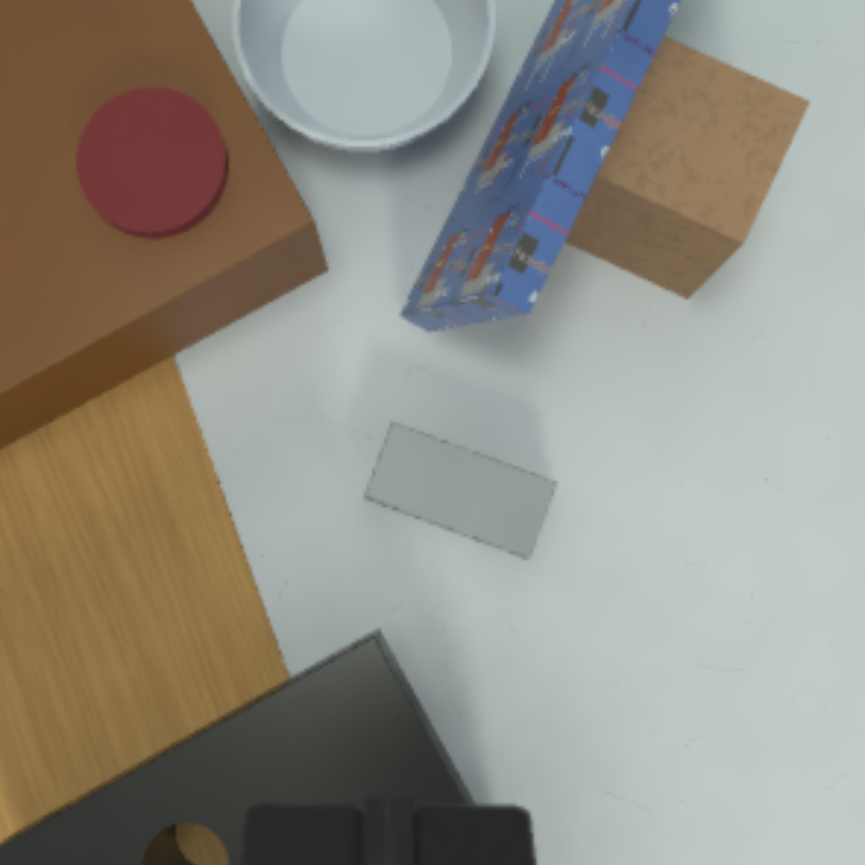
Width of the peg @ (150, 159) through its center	0.052 m
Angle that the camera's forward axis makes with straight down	6 degrees
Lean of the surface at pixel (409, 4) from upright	89 degrees
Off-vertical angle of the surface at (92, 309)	90 degrees
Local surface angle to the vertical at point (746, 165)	90 degrees
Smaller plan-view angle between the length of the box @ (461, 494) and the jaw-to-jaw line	20 degrees
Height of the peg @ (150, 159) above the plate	0.008 m
